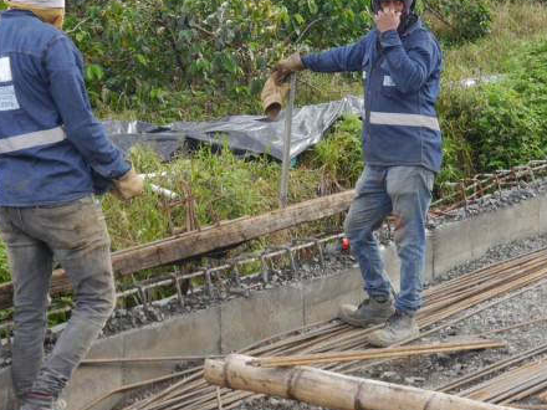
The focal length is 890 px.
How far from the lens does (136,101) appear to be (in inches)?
331

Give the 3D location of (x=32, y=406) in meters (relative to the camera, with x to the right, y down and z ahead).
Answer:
(-1.12, 0.94, 4.22)

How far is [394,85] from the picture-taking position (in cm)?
523

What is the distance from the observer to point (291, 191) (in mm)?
6529

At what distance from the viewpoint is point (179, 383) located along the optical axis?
4.87 meters

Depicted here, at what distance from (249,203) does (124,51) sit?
3173mm

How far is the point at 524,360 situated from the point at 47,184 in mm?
2753

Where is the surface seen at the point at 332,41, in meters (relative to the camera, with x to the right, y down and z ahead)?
(0.63, -1.74, 9.36)

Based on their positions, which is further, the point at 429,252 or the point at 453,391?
the point at 429,252

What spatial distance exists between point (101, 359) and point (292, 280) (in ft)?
4.96

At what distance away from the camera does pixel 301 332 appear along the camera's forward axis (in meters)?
5.69

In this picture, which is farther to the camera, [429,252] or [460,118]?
[460,118]

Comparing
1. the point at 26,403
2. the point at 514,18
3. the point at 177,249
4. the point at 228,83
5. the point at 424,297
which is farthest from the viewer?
the point at 514,18

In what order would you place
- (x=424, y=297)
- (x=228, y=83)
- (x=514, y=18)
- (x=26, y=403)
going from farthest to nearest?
1. (x=514, y=18)
2. (x=228, y=83)
3. (x=424, y=297)
4. (x=26, y=403)

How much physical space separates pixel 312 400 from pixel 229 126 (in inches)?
128

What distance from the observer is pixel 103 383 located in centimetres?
484

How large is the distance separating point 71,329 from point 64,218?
0.54 m

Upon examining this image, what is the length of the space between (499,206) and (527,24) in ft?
18.7

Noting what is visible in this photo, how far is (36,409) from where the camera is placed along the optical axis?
4.22 m

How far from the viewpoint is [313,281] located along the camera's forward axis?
232 inches

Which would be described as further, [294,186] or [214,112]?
[214,112]

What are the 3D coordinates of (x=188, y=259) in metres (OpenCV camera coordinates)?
(-0.51, 0.32, 5.37)

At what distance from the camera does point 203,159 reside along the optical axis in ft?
21.1
